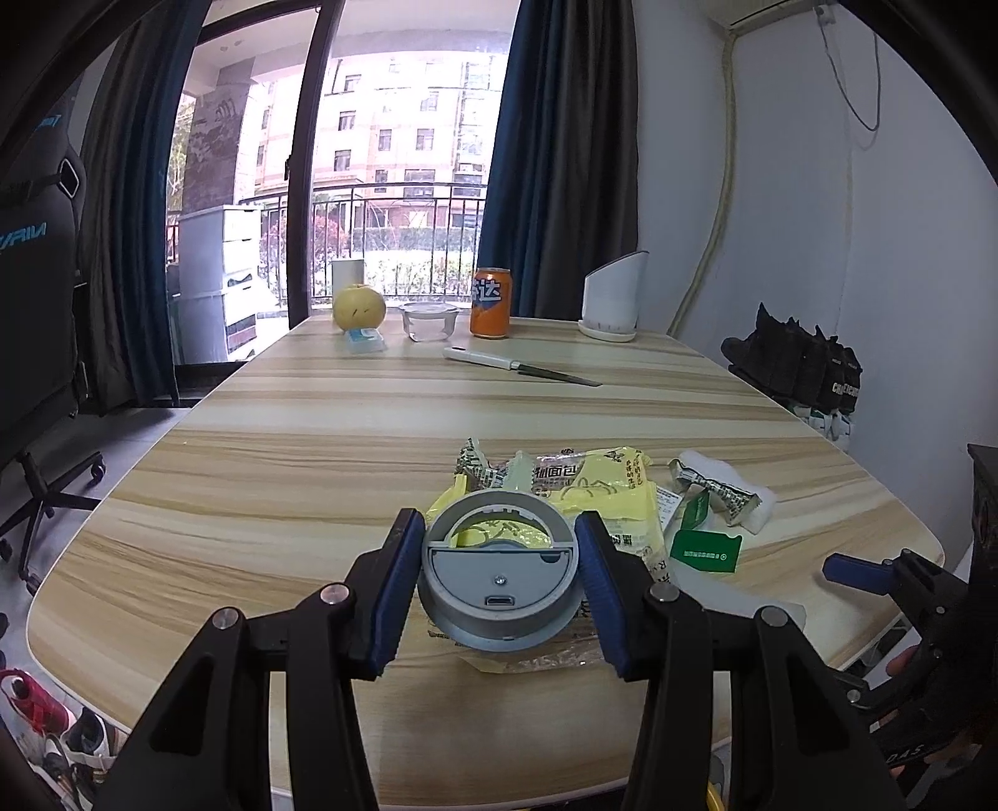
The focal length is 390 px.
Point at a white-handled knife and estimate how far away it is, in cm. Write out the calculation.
Position in the image: (452, 353)
Opposite edges: (442, 350), (600, 384)
Size in pixels = √((600 - 442)² + (384 - 350)²) = 162 px
True size ≈ 20.7 cm
Distance from the camera = focal length · true size / size in pixels = 390 · 20.7 / 162 = 49.8 cm
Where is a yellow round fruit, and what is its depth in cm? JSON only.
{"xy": [358, 305], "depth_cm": 54.4}
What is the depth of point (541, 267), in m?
1.226
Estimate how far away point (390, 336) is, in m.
0.578
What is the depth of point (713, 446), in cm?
34.0
